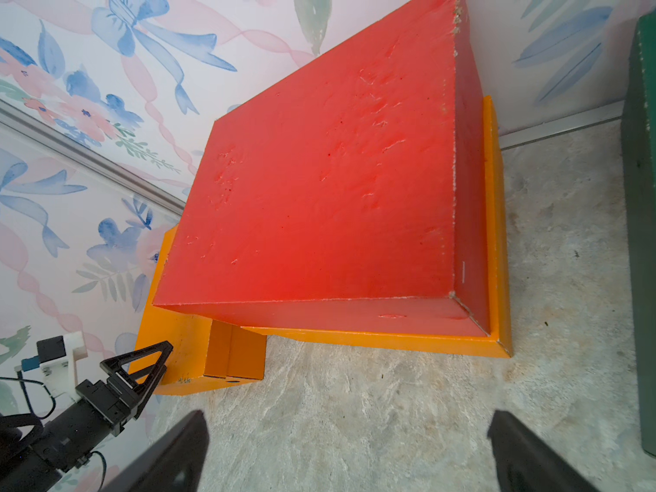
gripper needs to line up with the bottom orange box seen at 216,359. which way should it move sideways, left or right? left
To reach the bottom orange box seen at 216,359, which vertical direction in the picture must the red box seen at 332,232 travel? down
In terms of horizontal position, does the gripper sit left of the red box seen at 332,232? no
